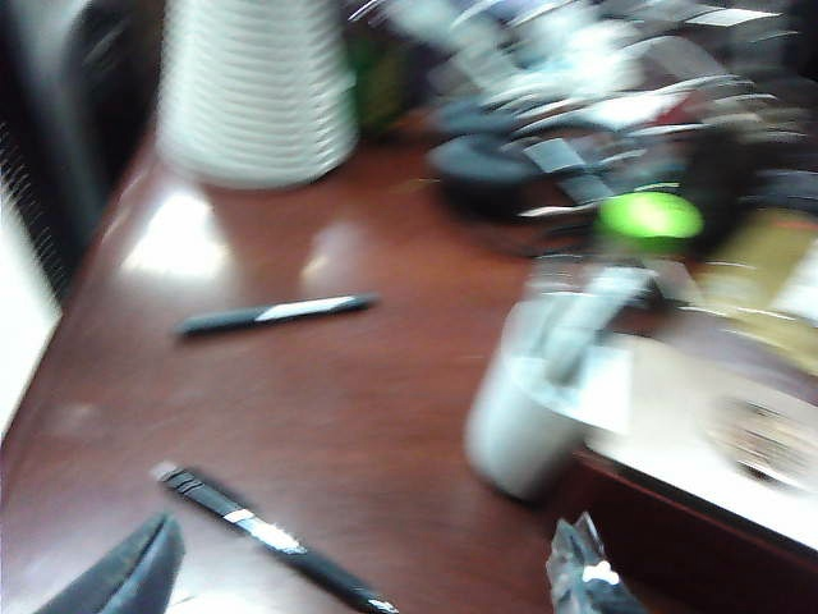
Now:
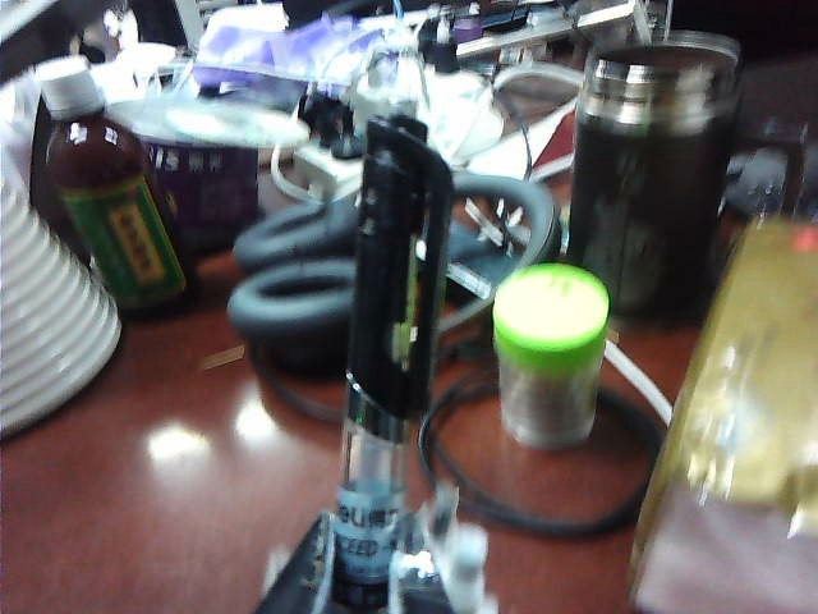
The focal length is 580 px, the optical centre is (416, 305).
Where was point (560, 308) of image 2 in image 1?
[665, 216]
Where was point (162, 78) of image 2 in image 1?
out of view
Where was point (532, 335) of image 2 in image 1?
[646, 224]
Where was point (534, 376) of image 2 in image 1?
[635, 248]
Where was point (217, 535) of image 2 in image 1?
[426, 273]
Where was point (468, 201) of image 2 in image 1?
[604, 131]
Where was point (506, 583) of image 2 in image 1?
hidden
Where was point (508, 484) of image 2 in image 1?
hidden
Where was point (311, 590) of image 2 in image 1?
on the gripper
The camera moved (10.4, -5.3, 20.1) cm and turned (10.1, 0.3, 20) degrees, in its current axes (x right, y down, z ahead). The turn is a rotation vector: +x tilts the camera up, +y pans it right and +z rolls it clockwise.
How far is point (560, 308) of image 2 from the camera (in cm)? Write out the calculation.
Match in image 1: (665, 216)
Lens distortion: small
With the camera's turn undone = (665, 216) rotated by (-10.1, -0.3, -20) degrees = (629, 240)
Parallax in x = 629 - 560 = 69 px
Pixels from centre = 629 - 416 = 213 px
Depth = (focal length * move right - pixels from centre * move ahead) / parallax = (580 * 10.4 - 213 * 20.1) / 69 = (6032 - 4281.3) / 69 = 1750.7 / 69 = 25.4 cm
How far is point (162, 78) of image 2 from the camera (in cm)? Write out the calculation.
Match in image 1: out of view, so can't triangulate
Estimated depth: about 68.7 cm
